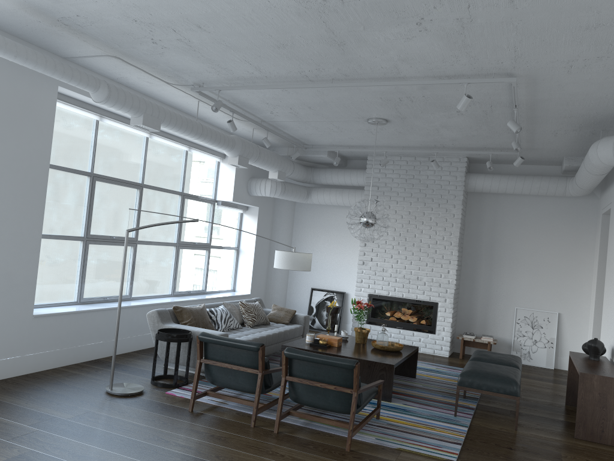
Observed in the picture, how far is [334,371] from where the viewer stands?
14.1 ft

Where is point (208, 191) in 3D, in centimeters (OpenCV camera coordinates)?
(-755, -298, 4095)

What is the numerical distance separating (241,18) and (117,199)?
2029cm

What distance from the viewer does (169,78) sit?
19.0 feet

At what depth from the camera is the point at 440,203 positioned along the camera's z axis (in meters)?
8.68

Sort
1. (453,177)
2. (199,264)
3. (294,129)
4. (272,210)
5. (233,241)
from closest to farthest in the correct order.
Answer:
(294,129) → (453,177) → (272,210) → (199,264) → (233,241)

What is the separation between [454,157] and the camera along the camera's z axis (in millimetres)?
8644

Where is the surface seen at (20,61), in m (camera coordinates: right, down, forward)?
(-2.33, -1.37, 4.32)

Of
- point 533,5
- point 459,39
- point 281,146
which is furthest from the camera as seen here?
point 281,146

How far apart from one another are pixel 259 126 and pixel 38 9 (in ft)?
12.7

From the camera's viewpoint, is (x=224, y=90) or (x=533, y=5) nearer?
(x=533, y=5)

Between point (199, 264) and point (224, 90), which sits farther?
point (199, 264)

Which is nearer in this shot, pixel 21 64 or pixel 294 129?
pixel 21 64

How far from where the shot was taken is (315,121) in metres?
7.14

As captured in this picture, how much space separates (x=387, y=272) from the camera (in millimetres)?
8948

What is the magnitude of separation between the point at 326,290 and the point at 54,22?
660cm

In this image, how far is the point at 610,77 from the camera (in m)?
4.51

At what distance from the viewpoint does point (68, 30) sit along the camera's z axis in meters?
4.65

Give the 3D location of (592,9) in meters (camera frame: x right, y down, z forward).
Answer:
(1.81, -1.41, 3.38)

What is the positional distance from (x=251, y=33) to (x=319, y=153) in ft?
15.7

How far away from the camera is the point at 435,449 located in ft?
14.1

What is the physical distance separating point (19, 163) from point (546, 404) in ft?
20.4

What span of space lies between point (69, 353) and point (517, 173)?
23.4ft
